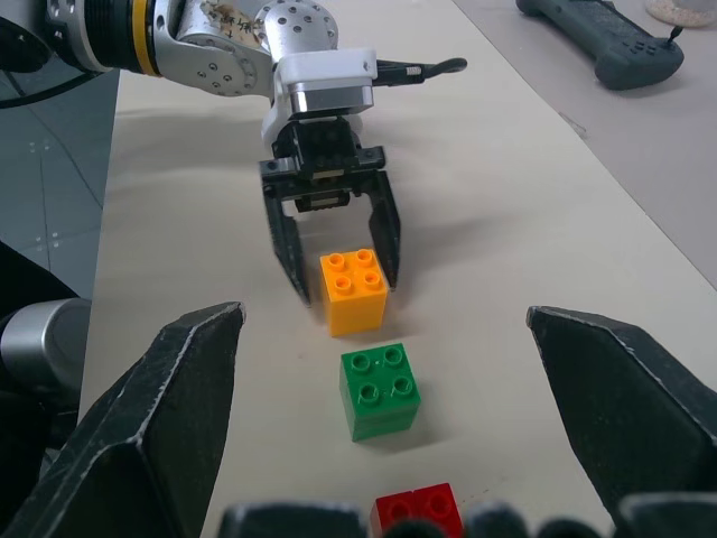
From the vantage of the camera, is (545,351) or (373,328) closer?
(545,351)

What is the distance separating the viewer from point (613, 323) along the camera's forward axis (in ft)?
0.26

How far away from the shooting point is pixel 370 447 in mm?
214

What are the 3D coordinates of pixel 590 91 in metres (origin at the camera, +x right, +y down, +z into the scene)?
(0.229, -0.173, 0.429)

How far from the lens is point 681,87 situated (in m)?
0.44

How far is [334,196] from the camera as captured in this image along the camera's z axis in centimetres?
27.3

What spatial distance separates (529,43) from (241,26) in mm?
356

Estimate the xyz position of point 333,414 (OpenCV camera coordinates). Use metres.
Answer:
(-0.011, 0.073, 0.224)

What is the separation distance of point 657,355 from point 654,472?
0.057ft

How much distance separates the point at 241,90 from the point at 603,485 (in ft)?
0.96

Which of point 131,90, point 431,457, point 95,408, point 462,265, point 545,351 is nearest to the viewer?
point 95,408

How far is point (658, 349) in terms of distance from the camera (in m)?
0.07

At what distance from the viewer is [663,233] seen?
1.019 ft

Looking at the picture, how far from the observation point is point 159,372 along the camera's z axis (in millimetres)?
66

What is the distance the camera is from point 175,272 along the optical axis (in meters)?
0.27

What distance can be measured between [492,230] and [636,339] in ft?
0.79

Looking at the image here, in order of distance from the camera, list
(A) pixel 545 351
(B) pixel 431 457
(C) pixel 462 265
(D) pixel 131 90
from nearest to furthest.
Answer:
(A) pixel 545 351 → (B) pixel 431 457 → (C) pixel 462 265 → (D) pixel 131 90

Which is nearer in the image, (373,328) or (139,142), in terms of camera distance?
(373,328)

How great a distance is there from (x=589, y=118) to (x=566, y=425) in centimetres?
39.1

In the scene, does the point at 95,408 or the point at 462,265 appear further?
the point at 462,265

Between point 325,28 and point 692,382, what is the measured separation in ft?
0.88

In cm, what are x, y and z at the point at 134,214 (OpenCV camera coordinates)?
(-15.1, -3.7, 30.3)

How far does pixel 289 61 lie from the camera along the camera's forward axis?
21.6 centimetres
